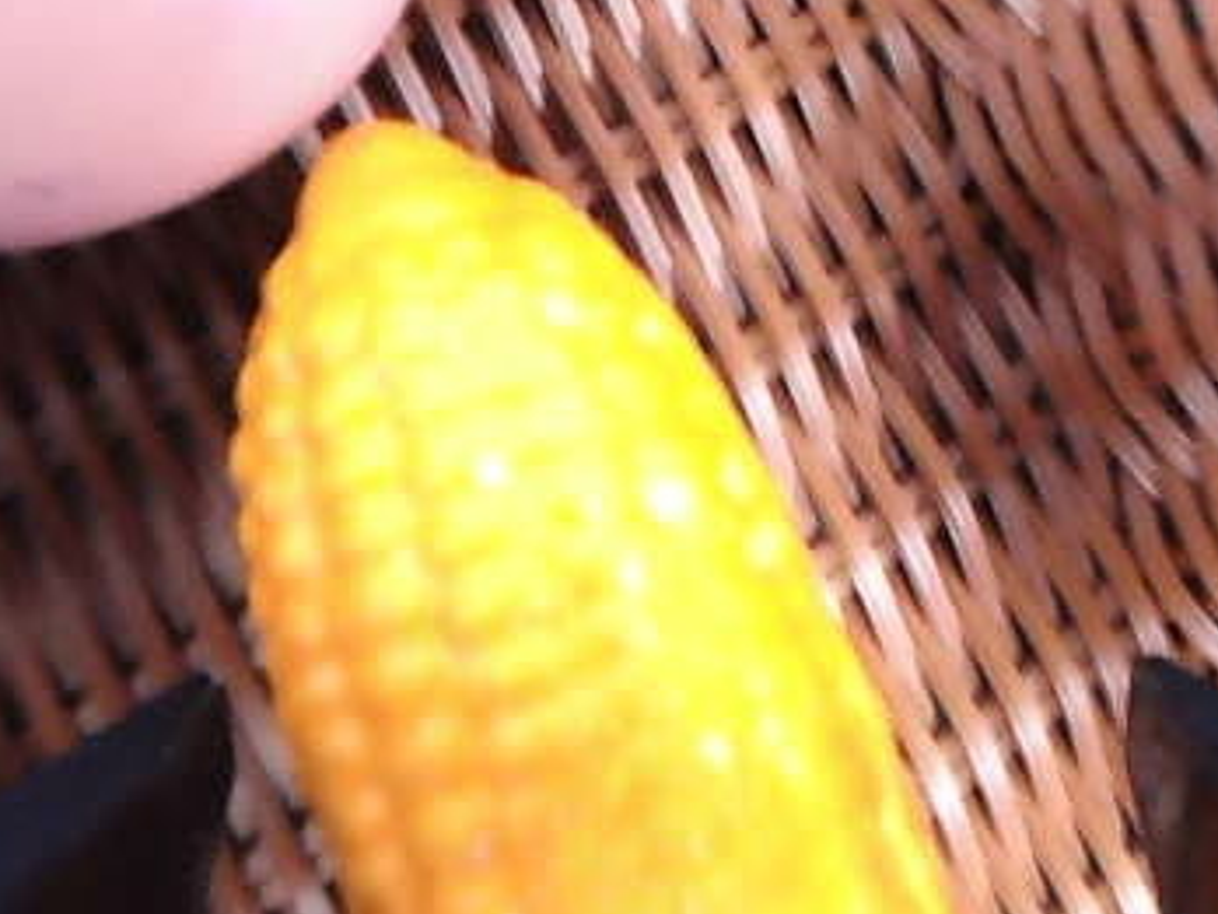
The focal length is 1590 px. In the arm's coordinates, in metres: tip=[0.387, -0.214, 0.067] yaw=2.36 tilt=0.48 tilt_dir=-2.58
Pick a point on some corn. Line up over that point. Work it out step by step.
Corn: pixel (593, 681)
Going straight down, the gripper lands at: (697, 709)
Offset right in the image ~ -0.008 m
Offset up in the image ~ 0.004 m
Image right, in the arm's axes = (cos(yaw), sin(yaw)) = (cos(2.36), sin(2.36)) = (-0.710, 0.704)
Image up, in the arm's axes = (-sin(yaw), cos(yaw)) = (-0.704, -0.710)
Move = offset right * image right + offset up * image up = -0.008 * (-0.710, 0.704) + 0.004 * (-0.704, -0.710) = (0.003, -0.008) m
New position = tip + move = (0.387, -0.214) + (0.003, -0.008) = (0.390, -0.222) m
Length of the move = sqrt(0.003**2 + (-0.008)**2) = 0.009 m
Lined up before moving (within 0.02 m)? 0.009 < 0.02, so yes
